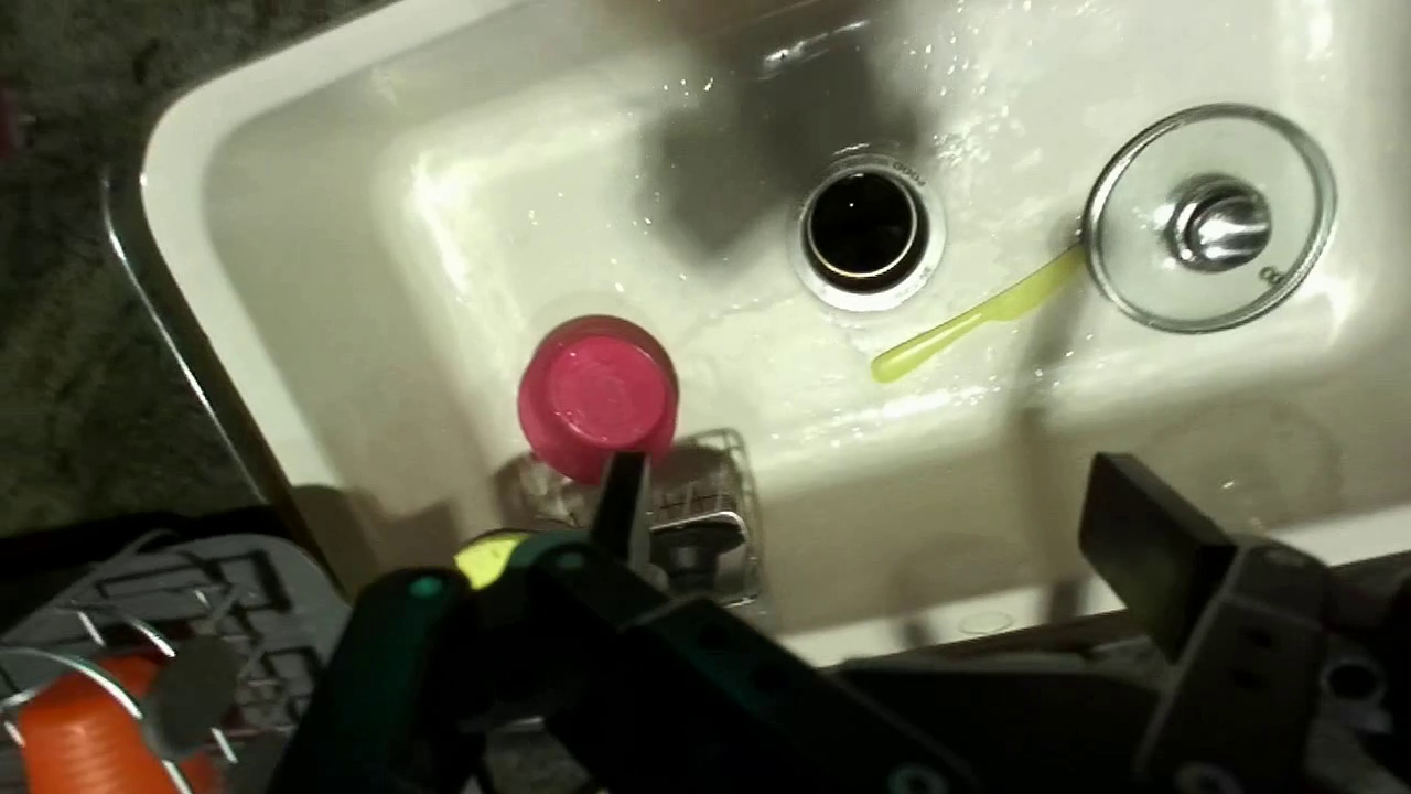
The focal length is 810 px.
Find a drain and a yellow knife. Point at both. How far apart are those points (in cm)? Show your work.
Drain: pixel (864, 226), depth ≈ 58.3 cm
Yellow knife: pixel (982, 314), depth ≈ 59.3 cm
Difference in the image plane ≈ 10.8 cm
Depth difference = 59.3 - 58.3 = 1.0 cm
Distance = √(difference in the image plane² + depth difference²) = √(10.8² + 1.0²) = 10.8 cm
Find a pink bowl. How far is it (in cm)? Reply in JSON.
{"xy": [606, 385], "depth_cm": 62.0}
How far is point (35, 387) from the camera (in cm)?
44.1
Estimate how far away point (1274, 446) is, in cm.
52.3
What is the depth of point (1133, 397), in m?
0.588
